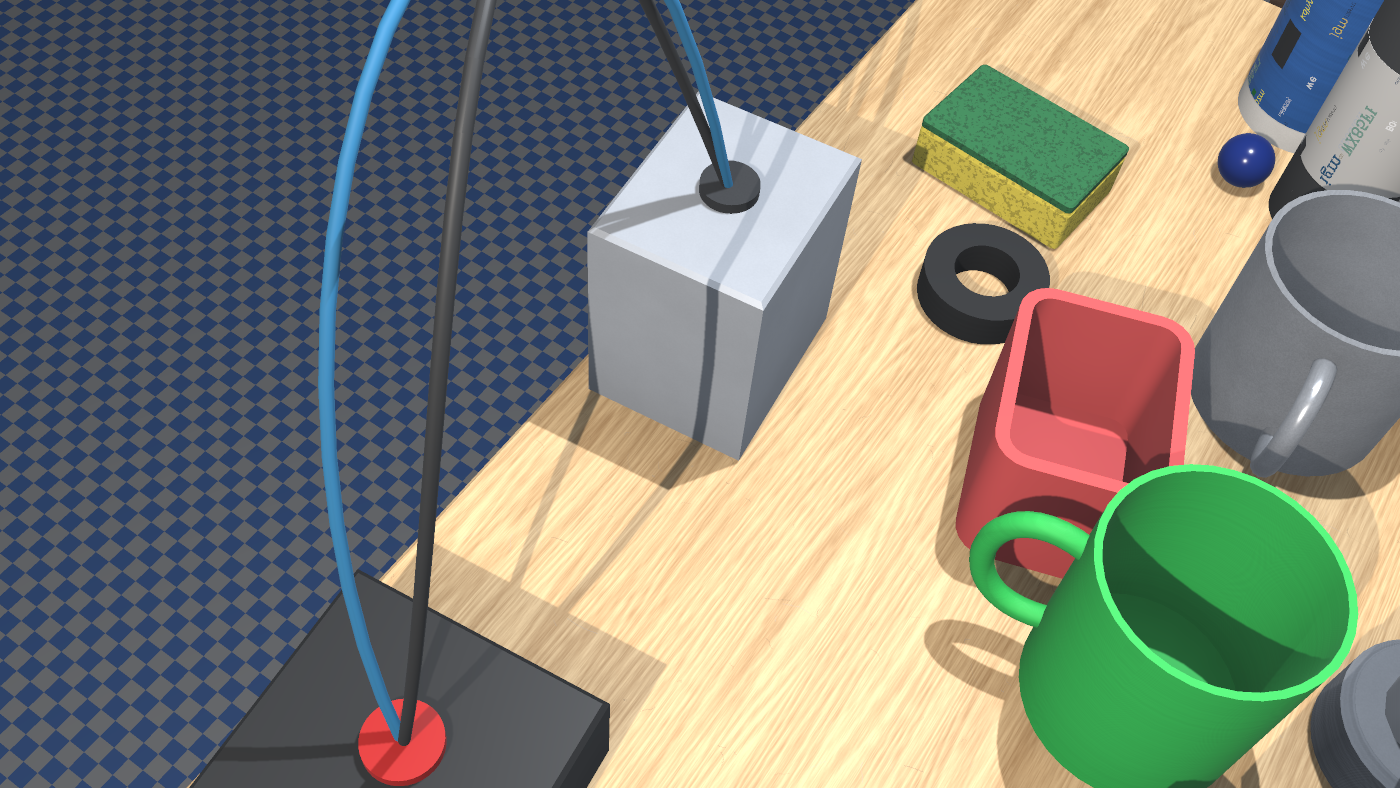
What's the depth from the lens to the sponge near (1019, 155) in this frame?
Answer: about 688mm
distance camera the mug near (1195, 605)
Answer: about 568mm
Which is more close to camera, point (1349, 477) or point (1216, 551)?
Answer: point (1216, 551)
